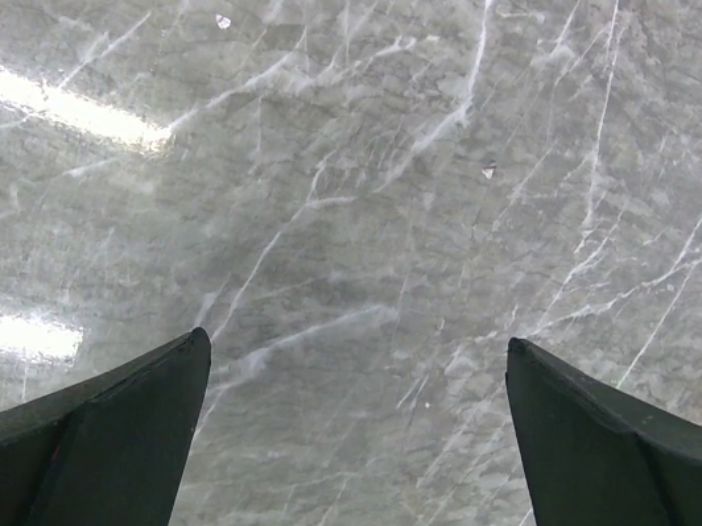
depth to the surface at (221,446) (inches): 11.7
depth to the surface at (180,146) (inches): 10.6
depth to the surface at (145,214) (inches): 10.6
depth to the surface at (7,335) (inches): 10.0
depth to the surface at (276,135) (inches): 11.2
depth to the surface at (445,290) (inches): 13.1
